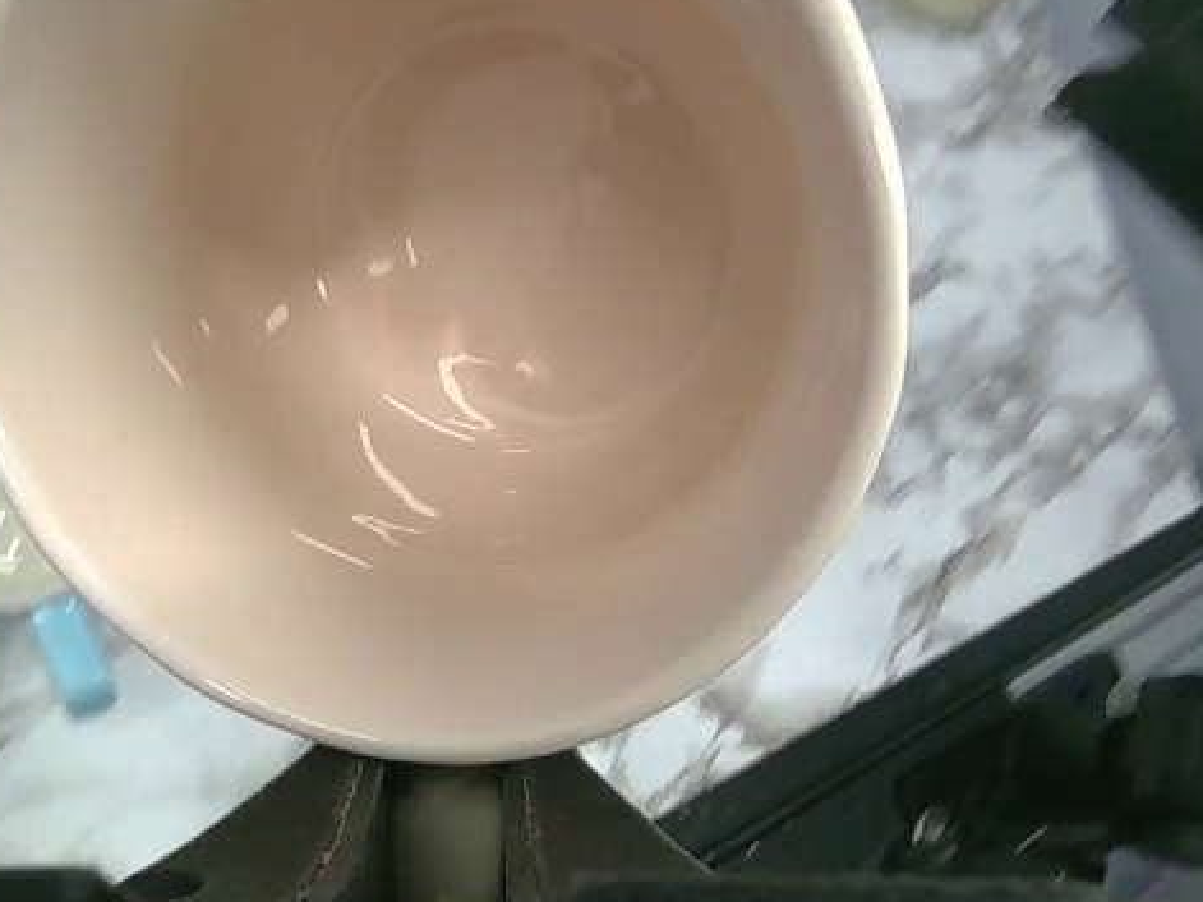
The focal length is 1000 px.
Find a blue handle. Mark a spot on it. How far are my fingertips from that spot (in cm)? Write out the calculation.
Where the fingertips would meet: at (459, 693), depth ≈ 14.9 cm
Blue handle: at (67, 637), depth ≈ 28.5 cm
Forward = object depth - fingertip depth = 28.5 - 14.9 = 13.6 cm
Right of the fingertips ≈ -11.8 cm
Down from the fingertips ≈ 0.1 cm
Total distance = √(forward² + right² + down²) = √(13.6² + (-11.8)² + 0.1²) = 18.0 cm
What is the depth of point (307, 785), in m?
0.098
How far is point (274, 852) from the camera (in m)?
0.081
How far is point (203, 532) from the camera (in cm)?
11.8
